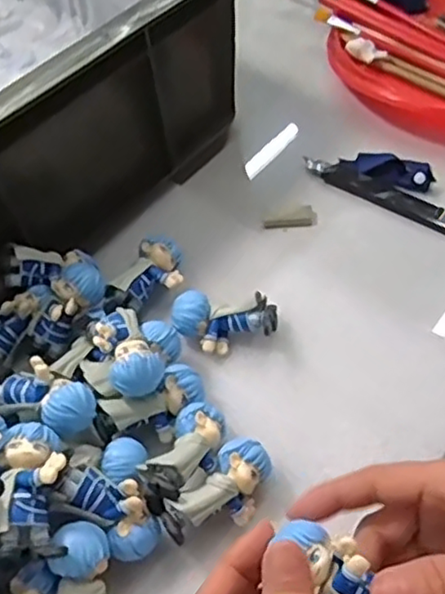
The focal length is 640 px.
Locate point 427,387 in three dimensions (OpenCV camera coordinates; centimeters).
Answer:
(11.9, 5.4, 35.5)

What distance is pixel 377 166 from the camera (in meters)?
0.456

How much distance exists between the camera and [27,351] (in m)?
0.387

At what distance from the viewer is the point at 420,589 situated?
0.226 m

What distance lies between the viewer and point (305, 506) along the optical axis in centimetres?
26.8

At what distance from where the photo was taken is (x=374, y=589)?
23.2 centimetres

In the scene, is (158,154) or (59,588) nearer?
(59,588)

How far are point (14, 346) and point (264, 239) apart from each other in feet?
0.570

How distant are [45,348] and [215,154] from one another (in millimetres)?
203

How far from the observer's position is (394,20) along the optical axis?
1.812 feet

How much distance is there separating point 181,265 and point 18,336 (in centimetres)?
10.9

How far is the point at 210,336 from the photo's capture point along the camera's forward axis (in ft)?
1.251

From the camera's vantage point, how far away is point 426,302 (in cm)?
40.0

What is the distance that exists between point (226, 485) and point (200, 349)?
0.099m

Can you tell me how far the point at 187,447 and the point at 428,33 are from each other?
1.362 ft

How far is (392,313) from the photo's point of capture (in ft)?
1.297

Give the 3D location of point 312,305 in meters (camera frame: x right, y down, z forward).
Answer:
(0.058, 0.007, 0.400)

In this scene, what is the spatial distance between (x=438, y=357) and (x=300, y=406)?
0.088 meters

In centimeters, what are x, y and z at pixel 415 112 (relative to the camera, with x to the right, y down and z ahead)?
(14.3, -13.3, 47.4)
